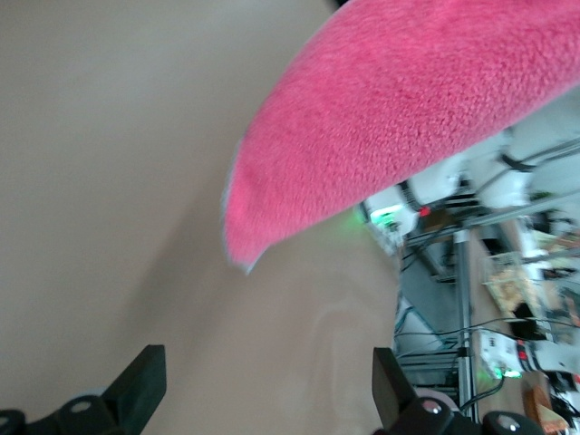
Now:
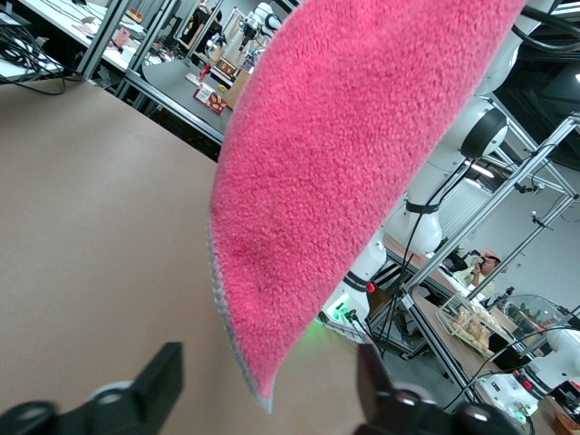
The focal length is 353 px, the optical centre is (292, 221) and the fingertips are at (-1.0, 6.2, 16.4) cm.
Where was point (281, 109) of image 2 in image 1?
[321, 79]
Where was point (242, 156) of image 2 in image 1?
[276, 106]
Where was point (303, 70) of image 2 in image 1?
[355, 50]
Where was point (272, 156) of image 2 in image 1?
[295, 118]
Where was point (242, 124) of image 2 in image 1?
[288, 77]
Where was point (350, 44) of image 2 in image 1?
[405, 43]
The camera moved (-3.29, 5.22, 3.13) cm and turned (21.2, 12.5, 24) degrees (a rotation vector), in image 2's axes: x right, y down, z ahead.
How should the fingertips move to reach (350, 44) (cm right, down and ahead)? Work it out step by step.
In image 1: (405, 43)
Lens distortion: small
Without the rotation = (405, 43) rotated by (-21.2, -12.5, -24) degrees = (273, 175)
Parallax in y = 175 - 44 = 131 px
Pixels from centre = 175 - 221 = -46 px
Depth = (focal length * move down - pixels from centre * move ahead) / parallax = (353 * 5.22 - (-46) * 3.13) / 131 = (1842.66 - (-143.98)) / 131 = 1986.64 / 131 = 15.2 cm
Right of the camera = (x - centre x) * depth / focal length = (350 - 292) * 15.2 / 353 = 2.5 cm
Down from the camera = (y - centre y) * depth / focal length = (44 - 221) * 15.2 / 353 = -7.6 cm
From the fingertips = (right, down, depth) - fingertips = (2.5, -7.6, 15.2) - (-1.0, 6.2, 16.4) = (3.5, -13.8, -1.2) cm
Between the fingers? no
